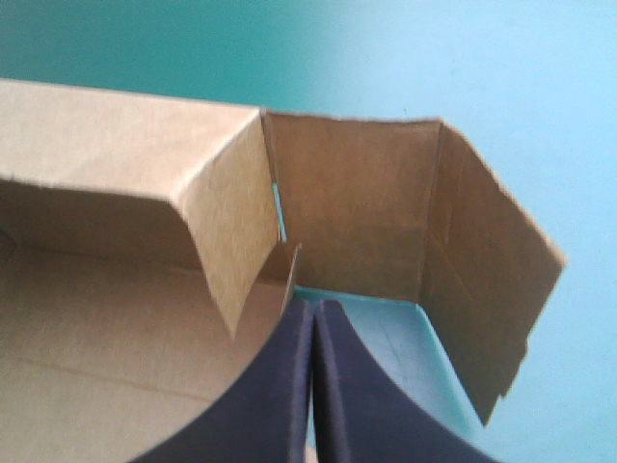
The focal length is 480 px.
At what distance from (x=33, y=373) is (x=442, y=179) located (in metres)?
0.360

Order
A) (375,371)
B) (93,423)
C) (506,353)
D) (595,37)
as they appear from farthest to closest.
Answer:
(595,37) > (93,423) > (506,353) > (375,371)

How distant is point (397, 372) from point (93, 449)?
0.235 metres

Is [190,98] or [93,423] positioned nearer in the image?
[93,423]

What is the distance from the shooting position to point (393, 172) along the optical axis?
0.952ft

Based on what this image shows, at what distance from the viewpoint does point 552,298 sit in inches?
15.06

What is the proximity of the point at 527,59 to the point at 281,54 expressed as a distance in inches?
10.76

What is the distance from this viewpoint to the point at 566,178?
1.433ft

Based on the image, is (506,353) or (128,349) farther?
(128,349)

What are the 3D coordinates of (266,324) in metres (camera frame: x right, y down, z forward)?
(-0.034, 0.095, 0.393)

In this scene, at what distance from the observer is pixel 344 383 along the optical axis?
0.081 m

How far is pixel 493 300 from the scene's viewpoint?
0.872 feet

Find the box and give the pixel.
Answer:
(125,164)

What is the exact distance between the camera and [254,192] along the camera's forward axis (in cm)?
29.6

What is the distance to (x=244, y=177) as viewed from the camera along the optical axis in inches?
10.95

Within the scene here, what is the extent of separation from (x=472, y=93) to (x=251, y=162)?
12.39 inches

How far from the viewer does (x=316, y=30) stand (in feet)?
1.900

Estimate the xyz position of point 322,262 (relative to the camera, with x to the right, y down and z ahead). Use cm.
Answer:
(1.2, 4.3, 38.0)
